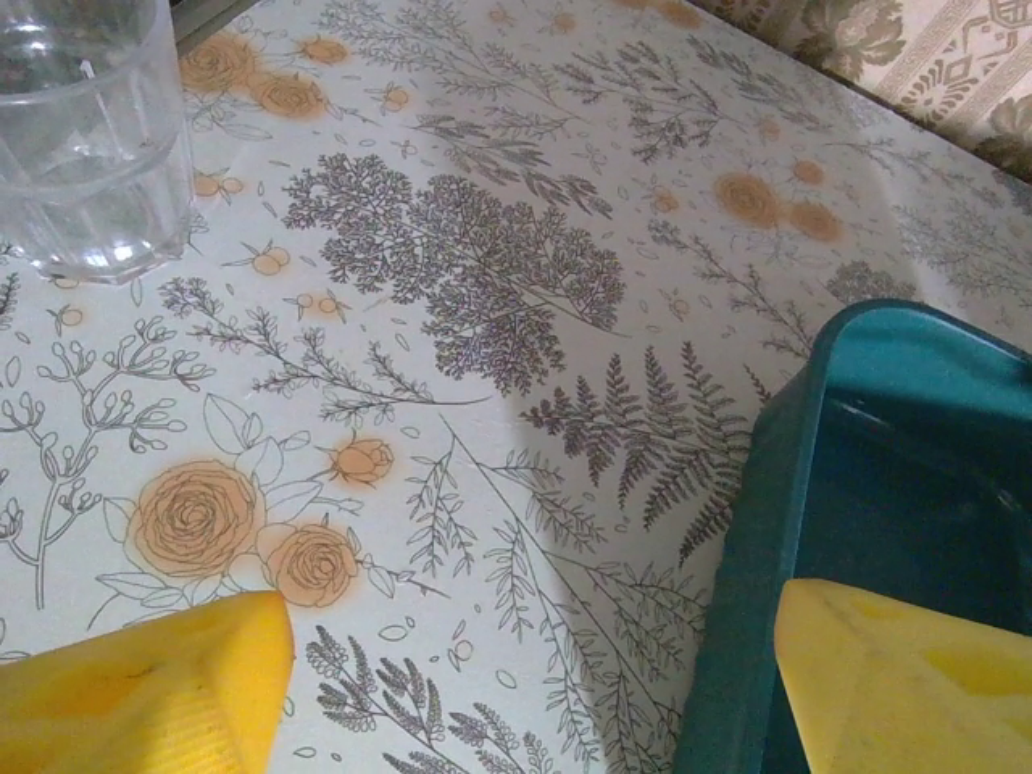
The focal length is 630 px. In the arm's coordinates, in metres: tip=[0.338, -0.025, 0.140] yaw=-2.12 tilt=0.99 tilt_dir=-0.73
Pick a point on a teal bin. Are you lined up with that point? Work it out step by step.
Teal bin: at (887, 482)
Where the gripper would land if lowered vertically: (427, 683)
Gap right in the image ≈ 0.192 m
Gap up in the image ≈ 0.081 m
Image right, in the arm's axes = (cos(yaw), sin(yaw)) = (cos(-2.12), sin(-2.12)) = (-0.522, -0.853)
Image up, in the arm's axes = (-sin(yaw), cos(yaw)) = (0.853, -0.522)
Move = gap right × image right + gap up × image up = 0.192 × (-0.522, -0.853) + 0.081 × (0.853, -0.522) = (-0.031, -0.206) m
Target = tip + move = (0.338, -0.025) + (-0.031, -0.206) = (0.307, -0.231) m
Distance to move = √((-0.031)² + (-0.206)²) = 0.208 m
Lined up (within 0.02 m)? 0.208 ≥ 0.02, so no
